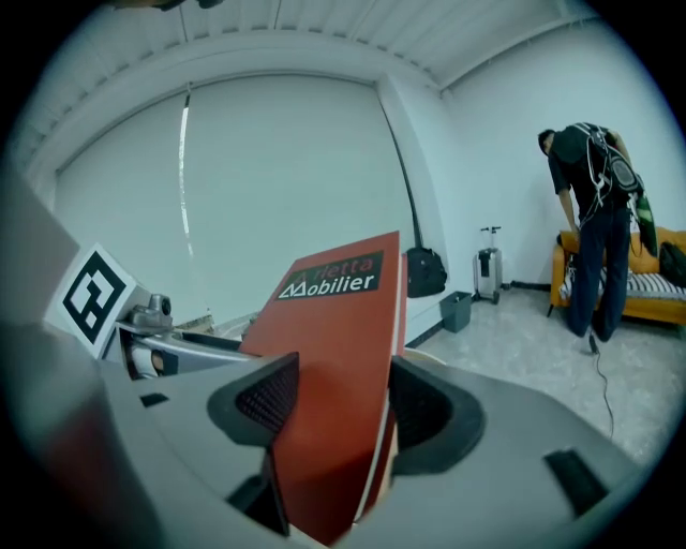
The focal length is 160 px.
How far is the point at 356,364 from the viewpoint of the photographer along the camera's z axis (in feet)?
0.293

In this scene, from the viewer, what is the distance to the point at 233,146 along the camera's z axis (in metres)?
0.740

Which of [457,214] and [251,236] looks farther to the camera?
[457,214]

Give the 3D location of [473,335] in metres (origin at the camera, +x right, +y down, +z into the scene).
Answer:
(1.061, 0.491, 1.089)

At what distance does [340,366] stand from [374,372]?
2.2 cm

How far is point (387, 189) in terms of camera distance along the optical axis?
4.130ft

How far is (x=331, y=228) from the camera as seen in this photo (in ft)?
3.538

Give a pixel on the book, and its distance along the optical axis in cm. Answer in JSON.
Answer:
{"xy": [333, 355], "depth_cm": 9.8}

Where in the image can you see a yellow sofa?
(643, 282)

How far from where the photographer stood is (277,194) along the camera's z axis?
90.2 cm

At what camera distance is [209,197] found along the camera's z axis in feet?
2.397

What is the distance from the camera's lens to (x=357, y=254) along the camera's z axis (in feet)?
0.458

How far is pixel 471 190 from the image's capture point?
143.5 cm

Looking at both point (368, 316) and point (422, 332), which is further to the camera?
point (422, 332)

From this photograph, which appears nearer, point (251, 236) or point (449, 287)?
point (251, 236)

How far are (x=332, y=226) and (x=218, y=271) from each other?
77.3cm

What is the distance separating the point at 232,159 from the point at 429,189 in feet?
4.879

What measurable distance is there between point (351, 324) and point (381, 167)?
149.6 cm

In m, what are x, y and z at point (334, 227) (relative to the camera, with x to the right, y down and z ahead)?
(-0.069, -0.331, 1.089)
